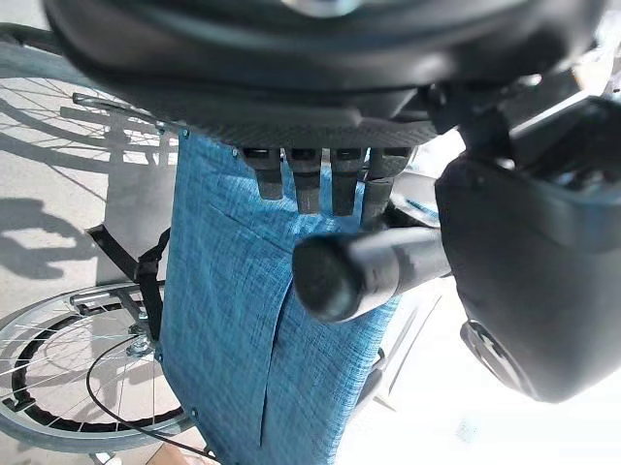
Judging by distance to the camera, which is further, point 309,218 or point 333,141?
point 309,218

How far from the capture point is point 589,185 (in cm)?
5.0

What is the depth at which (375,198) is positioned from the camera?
15.1cm

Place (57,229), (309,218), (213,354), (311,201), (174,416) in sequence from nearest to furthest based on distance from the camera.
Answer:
(311,201), (309,218), (213,354), (174,416), (57,229)

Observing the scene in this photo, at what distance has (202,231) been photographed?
0.401 m

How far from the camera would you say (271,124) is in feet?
0.212

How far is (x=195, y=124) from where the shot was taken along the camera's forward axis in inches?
2.54

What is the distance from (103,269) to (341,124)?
3.102 feet

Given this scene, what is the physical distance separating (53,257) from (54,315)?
14.1 centimetres

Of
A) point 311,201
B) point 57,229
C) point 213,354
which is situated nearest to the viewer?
point 311,201

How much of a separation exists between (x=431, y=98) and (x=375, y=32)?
0.019m

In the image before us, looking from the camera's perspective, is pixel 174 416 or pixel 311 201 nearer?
pixel 311 201

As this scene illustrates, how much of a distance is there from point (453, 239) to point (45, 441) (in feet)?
2.194

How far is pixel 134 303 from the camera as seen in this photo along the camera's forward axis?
0.760m

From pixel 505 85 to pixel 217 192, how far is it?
368 millimetres

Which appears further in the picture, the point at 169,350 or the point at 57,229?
the point at 57,229

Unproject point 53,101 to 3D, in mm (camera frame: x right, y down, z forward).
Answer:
(-562, -291, 602)

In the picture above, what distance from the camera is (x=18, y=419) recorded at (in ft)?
1.494

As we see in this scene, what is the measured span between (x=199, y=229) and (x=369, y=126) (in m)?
0.385

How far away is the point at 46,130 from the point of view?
1.997ft

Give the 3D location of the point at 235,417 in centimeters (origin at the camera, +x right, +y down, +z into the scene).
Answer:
(-12.2, 23.8, 39.8)

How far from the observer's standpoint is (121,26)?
0.145ft

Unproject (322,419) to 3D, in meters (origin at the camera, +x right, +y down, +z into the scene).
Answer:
(-0.002, 0.165, 0.272)
